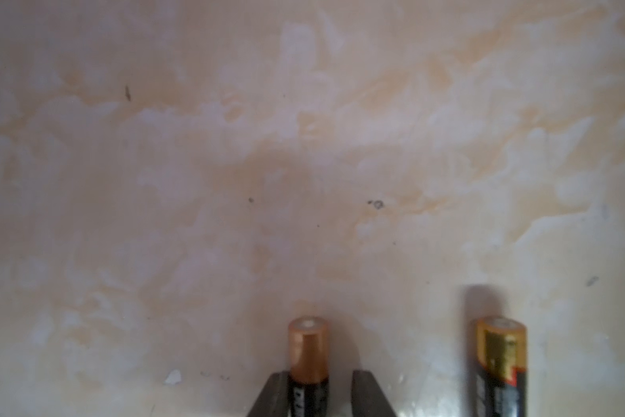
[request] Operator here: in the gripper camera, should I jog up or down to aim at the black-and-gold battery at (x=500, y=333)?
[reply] up
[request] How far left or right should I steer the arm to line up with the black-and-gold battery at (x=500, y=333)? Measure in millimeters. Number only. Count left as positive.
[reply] -57
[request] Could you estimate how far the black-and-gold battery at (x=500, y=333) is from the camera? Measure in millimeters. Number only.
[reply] 83
